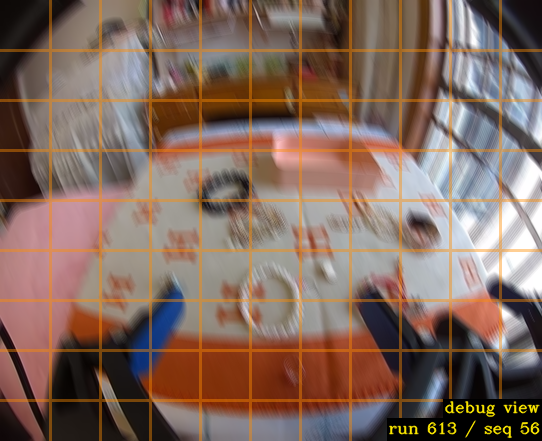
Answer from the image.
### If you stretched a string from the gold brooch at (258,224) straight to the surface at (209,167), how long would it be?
Estimated: 19.3 cm.

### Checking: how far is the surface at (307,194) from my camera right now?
Close to 32.6 cm.

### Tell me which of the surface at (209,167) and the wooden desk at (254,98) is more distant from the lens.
The wooden desk at (254,98), it's more distant.

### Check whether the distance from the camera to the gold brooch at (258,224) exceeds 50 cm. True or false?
false

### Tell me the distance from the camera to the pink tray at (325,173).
About 30.5 cm from the camera.

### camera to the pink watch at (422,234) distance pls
It's 26.1 cm away.

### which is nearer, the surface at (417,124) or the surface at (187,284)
Looks like the surface at (187,284).

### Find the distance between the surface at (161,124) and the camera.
Around 96.4 cm.

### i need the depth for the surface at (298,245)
I'd estimate 26.1 cm.

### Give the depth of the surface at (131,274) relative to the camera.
Close to 23.4 cm.

